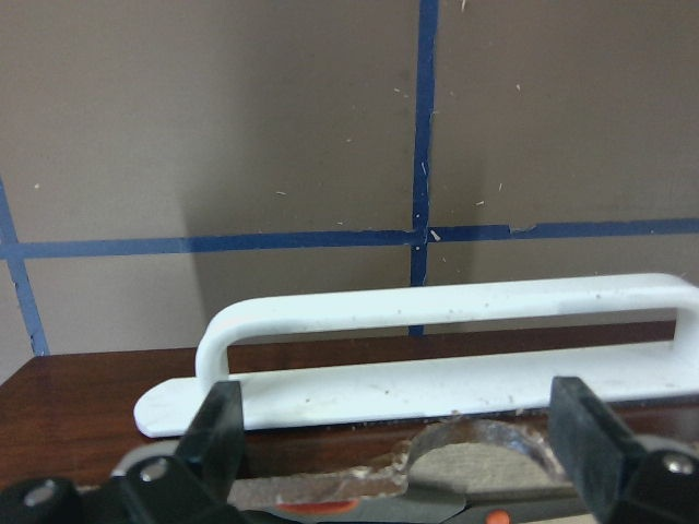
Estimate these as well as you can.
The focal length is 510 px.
(1) From where this photo was taken, how far away is the surface at (257, 500)?
Solution: The camera is 15.1 cm from the surface at (257, 500).
(2) please estimate depth for the surface at (519, 199)
Solution: Somewhere near 30.2 cm.
(3) What depth would a depth sensor at the camera report for the surface at (442, 497)?
Solution: The camera is 20.0 cm from the surface at (442, 497).
(4) Estimate the distance from the camera to the surface at (144, 36).
Solution: 25.9 cm from the camera.
(5) Tell me the distance from the viewpoint to the surface at (64, 132).
Solution: 27.5 cm or so.
(6) what's the real distance the surface at (519, 199) to the surface at (144, 36)
Solution: Around 22.3 cm, point to point.
(7) How far would I have to move to get from the surface at (370, 44) to the surface at (563, 146) in a straight line?
Solution: Close to 12.3 cm.
(8) Work out how far the surface at (563, 146) is from the camera's viewpoint.
Solution: 29.2 cm, roughly.
